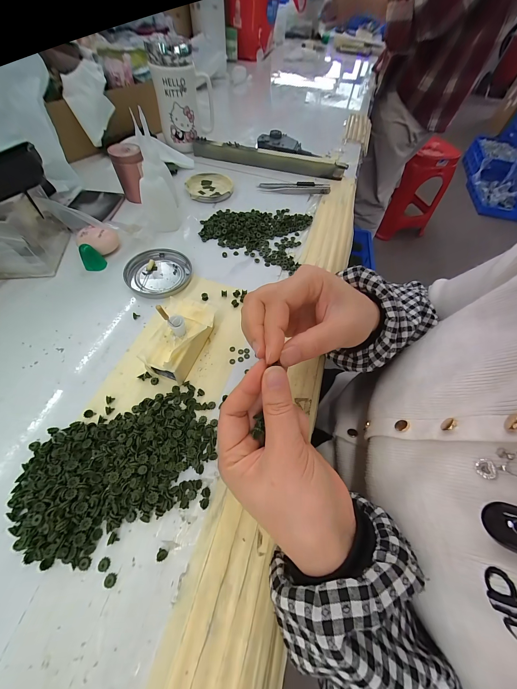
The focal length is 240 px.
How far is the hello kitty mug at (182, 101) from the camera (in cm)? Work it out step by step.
Opposite edges: (165, 34), (190, 152)
Real size parallel to the image plane ≈ 22.1 cm
Size in pixels = √((190 − 165)² + (152 − 34)²) = 121 px
Distance = focal length × real size ÷ size in pixels = 240 × 22.1 ÷ 121 = 43.8 cm
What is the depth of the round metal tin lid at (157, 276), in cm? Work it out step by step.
Opposite edges: (122, 273), (192, 273)
Real size parallel to the image plane ≈ 8.8 cm
Size in pixels = 192 − 122 = 70 px
Distance = focal length × real size ÷ size in pixels = 240 × 8.8 ÷ 70 = 30.2 cm
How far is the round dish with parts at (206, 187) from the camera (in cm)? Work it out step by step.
Opposite edges: (185, 187), (233, 187)
Real size parallel to the image plane ≈ 8.4 cm
Size in pixels = 233 − 185 = 48 px
Distance = focal length × real size ÷ size in pixels = 240 × 8.4 ÷ 48 = 42.0 cm
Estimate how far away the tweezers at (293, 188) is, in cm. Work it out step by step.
Opposite edges: (258, 186), (330, 188)
Real size parallel to the image plane ≈ 13.1 cm
Size in pixels = √((330 − 258)² + (188 − 186)²) = 72 px
Distance = focal length × real size ÷ size in pixels = 240 × 13.1 ÷ 72 = 43.7 cm
